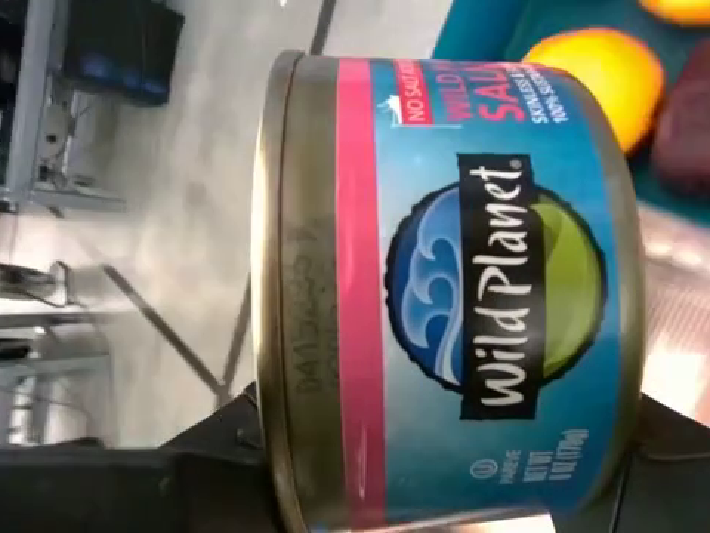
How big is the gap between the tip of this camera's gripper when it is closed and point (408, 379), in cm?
5.3

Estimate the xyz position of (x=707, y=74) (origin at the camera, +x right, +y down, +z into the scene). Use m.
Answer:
(0.162, -0.088, 0.214)

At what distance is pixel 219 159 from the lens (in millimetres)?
1877

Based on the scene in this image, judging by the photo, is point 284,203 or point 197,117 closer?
point 284,203

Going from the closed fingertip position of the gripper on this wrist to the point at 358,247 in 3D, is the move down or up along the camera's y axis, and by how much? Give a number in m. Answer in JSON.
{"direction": "up", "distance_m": 0.022}

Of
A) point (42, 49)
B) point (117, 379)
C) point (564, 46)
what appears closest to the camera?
point (564, 46)

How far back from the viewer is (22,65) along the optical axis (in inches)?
72.80

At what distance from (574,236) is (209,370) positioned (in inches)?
76.22

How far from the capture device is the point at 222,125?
1.878 m

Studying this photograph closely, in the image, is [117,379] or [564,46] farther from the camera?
[117,379]

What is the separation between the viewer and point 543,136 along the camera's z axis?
0.063 meters

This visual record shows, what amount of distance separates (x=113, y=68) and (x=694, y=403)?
2.311 m

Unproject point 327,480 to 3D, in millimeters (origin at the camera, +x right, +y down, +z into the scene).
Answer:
(-3, 27, 60)

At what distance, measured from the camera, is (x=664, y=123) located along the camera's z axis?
0.221 meters

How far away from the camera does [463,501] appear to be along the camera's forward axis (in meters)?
0.063

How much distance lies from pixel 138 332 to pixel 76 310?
2.441 ft

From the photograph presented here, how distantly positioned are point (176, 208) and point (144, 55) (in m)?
0.663

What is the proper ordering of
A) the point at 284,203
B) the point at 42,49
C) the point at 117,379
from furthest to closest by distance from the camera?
the point at 117,379, the point at 42,49, the point at 284,203

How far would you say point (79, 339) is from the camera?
263.3 centimetres

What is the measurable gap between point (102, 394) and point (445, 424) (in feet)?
9.295

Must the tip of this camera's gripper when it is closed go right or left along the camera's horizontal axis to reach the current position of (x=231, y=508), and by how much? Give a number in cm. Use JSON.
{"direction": "left", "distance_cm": 2.6}

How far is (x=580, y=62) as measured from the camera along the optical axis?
237mm

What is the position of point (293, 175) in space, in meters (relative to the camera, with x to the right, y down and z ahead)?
(-0.007, -0.011, 0.059)

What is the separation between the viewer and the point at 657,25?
26.3cm

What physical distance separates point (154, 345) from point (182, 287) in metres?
0.341

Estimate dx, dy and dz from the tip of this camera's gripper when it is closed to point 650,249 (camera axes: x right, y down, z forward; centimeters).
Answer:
(15.3, -2.9, 15.4)
